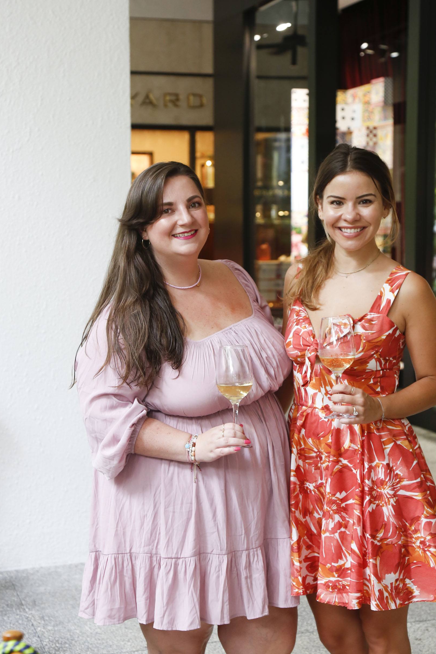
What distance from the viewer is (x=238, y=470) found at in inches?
77.3

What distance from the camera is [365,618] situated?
6.90 feet

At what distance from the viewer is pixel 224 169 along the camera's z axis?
336 inches

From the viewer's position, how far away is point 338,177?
212cm

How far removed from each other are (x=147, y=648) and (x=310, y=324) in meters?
0.93

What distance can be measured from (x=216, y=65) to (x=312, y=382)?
7.01 metres

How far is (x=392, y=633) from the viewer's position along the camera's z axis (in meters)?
2.09

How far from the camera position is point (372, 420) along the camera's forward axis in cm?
194

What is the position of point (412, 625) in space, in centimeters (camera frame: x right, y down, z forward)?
(77, 118, 326)

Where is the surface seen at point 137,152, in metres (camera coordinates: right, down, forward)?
(-1.13, -2.43, 11.70)

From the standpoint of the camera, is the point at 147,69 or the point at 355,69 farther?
the point at 147,69

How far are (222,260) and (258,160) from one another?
5.96 m

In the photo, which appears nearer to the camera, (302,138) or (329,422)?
(329,422)

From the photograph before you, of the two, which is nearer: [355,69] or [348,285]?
[348,285]

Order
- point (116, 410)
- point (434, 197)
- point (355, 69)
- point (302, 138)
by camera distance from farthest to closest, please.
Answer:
point (355, 69) > point (302, 138) > point (434, 197) > point (116, 410)

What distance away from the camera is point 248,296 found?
2.23 meters

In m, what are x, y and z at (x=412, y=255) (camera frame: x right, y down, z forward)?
(1.45, -0.53, 6.18)

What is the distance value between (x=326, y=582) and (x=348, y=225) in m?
0.89

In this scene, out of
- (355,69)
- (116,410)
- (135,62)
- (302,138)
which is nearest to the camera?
(116,410)

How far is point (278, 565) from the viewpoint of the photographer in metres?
2.05

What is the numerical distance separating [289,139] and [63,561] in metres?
5.02

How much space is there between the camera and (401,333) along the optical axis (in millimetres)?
2130

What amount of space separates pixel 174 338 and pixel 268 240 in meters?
6.26
